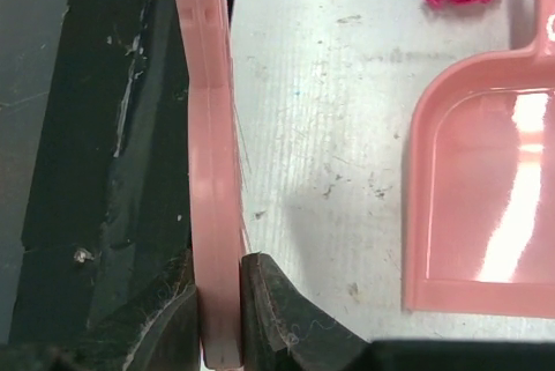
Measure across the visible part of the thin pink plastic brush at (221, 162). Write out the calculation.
Actual size ≈ 1.2 cm
Opposite edges: (189, 165), (239, 161)
Size in the image = √((239 - 189)² + (165 - 161)²) = 50 px
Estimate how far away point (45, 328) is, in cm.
34.0
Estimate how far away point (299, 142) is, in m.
0.301
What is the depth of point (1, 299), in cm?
35.9
